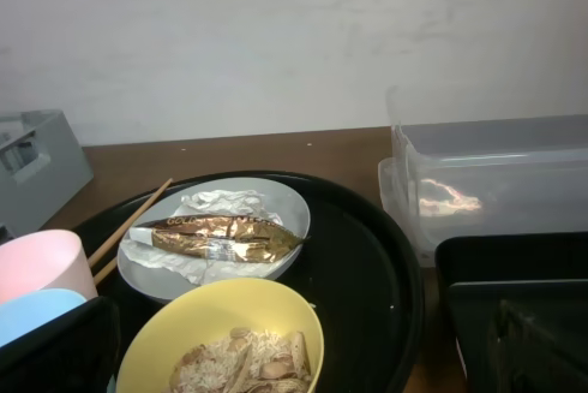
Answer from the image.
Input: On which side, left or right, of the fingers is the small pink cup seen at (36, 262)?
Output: left
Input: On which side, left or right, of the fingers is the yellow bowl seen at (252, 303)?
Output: left
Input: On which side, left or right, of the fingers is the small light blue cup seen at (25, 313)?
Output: left
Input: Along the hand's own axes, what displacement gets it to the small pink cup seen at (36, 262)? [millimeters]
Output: 196 millimeters left, 105 millimeters down, 159 millimeters forward
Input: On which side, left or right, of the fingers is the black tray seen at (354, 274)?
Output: right
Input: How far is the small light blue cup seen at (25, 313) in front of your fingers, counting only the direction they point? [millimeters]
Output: approx. 99 millimeters
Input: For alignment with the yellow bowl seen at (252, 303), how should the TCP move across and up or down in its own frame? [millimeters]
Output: 36 millimeters left, 126 millimeters down
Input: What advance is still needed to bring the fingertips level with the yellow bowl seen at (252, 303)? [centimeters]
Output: approx. 14.2 centimeters
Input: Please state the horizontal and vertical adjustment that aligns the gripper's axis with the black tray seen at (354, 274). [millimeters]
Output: 44 millimeters right, 145 millimeters down
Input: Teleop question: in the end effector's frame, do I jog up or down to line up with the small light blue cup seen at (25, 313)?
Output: down
